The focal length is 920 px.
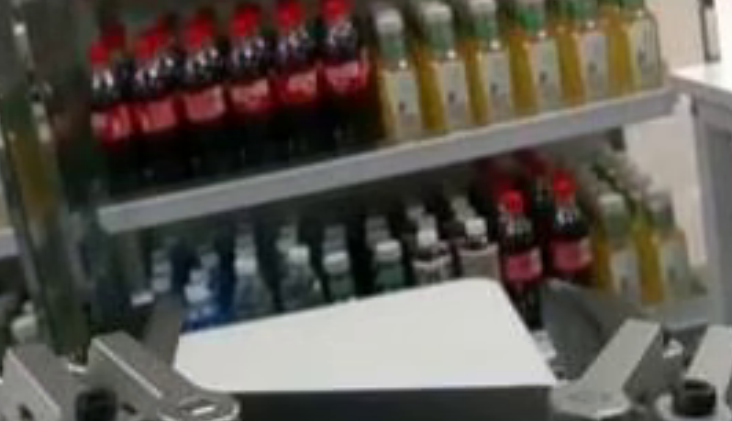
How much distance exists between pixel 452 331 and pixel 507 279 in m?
0.824

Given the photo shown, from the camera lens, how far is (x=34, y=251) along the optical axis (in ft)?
4.132

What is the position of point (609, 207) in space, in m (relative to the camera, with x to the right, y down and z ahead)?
(0.365, -0.007, 1.386)

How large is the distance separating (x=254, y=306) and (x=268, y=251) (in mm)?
132

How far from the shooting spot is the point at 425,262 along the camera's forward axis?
1.386 meters

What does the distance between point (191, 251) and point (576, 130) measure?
0.671 meters

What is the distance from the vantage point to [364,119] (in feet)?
4.505

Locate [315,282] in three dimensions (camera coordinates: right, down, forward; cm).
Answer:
(-7.8, 10.4, 139.2)

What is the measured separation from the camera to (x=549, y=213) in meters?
1.400

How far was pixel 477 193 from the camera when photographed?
1.525 m

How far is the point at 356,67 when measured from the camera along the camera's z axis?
1.331 metres

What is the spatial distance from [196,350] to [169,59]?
78.6 centimetres

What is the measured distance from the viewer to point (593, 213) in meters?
1.406

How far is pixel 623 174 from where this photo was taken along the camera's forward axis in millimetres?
1478

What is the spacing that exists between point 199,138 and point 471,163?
0.481 meters

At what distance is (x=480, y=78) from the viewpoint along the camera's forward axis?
1.343m

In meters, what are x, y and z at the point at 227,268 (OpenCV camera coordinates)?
(-0.227, 0.091, 1.500)
